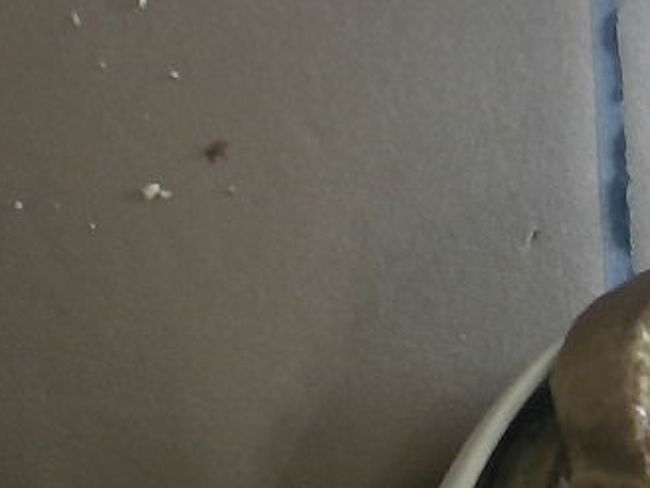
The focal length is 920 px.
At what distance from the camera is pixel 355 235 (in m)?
0.196

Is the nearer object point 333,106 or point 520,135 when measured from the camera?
point 333,106

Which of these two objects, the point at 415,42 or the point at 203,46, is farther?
the point at 415,42

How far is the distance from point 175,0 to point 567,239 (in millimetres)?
109

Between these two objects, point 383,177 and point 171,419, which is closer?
point 171,419

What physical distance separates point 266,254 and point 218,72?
0.038 metres

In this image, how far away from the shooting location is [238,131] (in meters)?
0.186

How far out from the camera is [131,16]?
0.179m

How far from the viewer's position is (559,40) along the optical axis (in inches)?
9.32

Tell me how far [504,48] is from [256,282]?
0.091 m

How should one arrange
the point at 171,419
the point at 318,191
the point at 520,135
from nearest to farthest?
the point at 171,419, the point at 318,191, the point at 520,135

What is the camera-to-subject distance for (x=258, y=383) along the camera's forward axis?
17.9 cm

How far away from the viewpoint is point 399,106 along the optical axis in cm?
20.7

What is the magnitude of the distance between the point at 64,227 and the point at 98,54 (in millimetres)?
34

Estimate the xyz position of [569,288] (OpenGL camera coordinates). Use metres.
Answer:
(0.059, -0.011, -0.224)

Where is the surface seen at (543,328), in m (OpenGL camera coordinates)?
(0.052, -0.020, -0.218)

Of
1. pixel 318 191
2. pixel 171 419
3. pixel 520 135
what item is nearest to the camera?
pixel 171 419

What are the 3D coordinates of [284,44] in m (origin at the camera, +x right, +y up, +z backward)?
(-0.009, 0.042, -0.195)

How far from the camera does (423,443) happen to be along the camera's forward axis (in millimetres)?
195

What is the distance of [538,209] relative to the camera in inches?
8.78

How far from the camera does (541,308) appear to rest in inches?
8.60

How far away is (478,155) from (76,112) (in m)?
0.094
